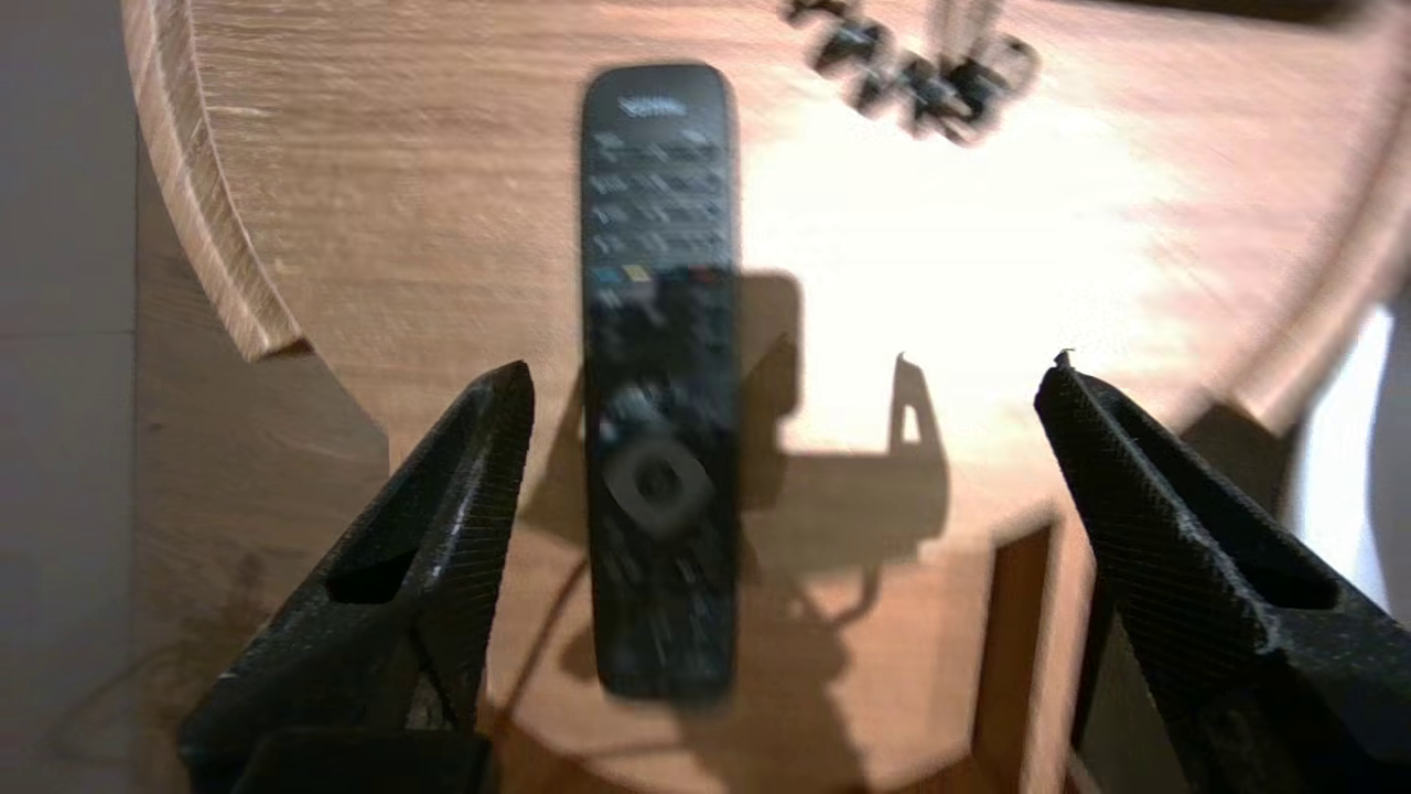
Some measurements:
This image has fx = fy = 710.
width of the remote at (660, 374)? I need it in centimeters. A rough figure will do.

roughly 5 centimeters

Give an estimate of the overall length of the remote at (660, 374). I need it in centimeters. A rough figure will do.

roughly 19 centimeters

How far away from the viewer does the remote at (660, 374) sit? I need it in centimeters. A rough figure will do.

roughly 21 centimeters

